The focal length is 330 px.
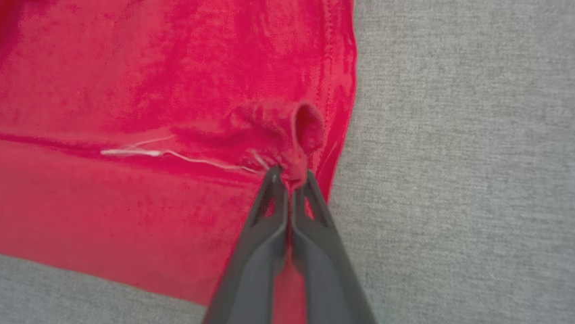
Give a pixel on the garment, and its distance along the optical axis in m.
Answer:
(115,71), 0.172 m

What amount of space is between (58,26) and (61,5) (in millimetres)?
16

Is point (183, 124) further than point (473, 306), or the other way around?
point (183, 124)

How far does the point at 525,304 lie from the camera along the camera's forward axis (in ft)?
0.403

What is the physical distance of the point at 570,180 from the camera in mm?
127

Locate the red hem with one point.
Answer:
(298, 140)

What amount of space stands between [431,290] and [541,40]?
0.115 m

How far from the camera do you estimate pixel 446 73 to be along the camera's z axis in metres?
0.145

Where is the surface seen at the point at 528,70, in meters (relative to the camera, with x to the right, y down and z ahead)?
(0.101, -0.038, 0.139)

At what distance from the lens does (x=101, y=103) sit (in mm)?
171

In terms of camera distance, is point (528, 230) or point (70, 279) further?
point (70, 279)

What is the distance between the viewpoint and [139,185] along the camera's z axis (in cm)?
15.0

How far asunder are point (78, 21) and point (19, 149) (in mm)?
86

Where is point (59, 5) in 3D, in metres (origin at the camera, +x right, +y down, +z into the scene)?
(-0.145, -0.100, 0.199)

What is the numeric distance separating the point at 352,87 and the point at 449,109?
0.136ft

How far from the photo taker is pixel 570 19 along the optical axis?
0.141 m

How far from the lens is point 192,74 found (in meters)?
0.165

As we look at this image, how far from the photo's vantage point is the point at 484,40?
0.478 ft
